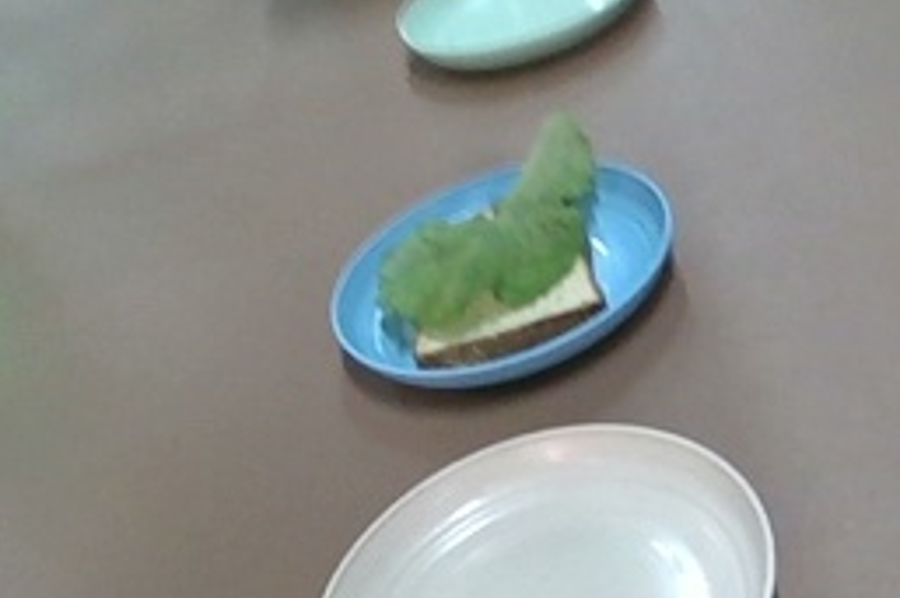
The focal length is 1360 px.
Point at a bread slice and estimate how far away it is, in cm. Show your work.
Pixel: (495, 333)
Opposite edges: (424, 365), (596, 279)
Span in pixels = sqrt((596 - 424)^2 + (365 - 279)^2) = 192 px
Actual span ≈ 10.3 cm
Depth = focal length * actual span / span in pixels = 1360 * 10.3 / 192 = 73.0 cm
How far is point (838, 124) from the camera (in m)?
0.81
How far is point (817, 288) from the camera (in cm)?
69.6
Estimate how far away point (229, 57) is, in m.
1.17
